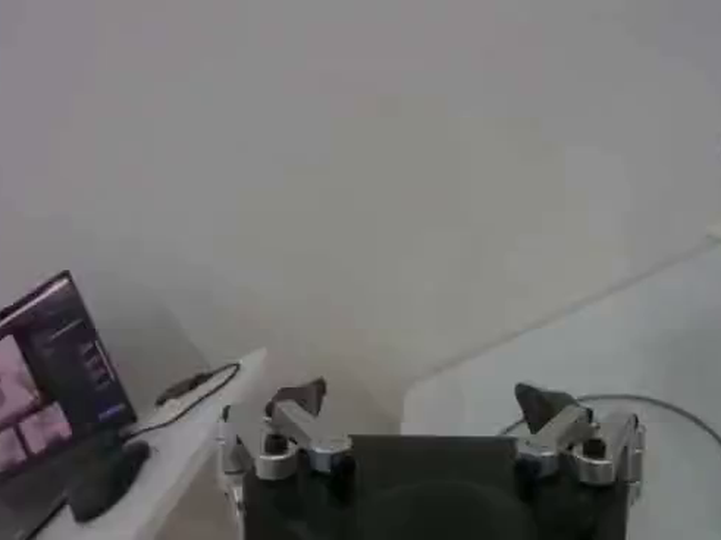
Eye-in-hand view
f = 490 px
Measured from the camera, the spot at pixel (256, 184) is 29.6 in away.
In this image, the depth of the spot at pixel (13, 432) is roughly 33.3 in.
A straight line from the spot at pixel (670, 191) to the spot at pixel (125, 292) would be 34.7 in long.
The spot at pixel (633, 104) has a depth from the camera of 24.1 in.
The scene depth at the spot at pixel (342, 170) is 28.3 in.
Measured from the camera, the spot at pixel (125, 292) is 34.3 in away.
The spot at pixel (361, 329) sits 32.1 in from the camera.
Looking through the camera, the spot at pixel (670, 191) is about 25.4 in away.
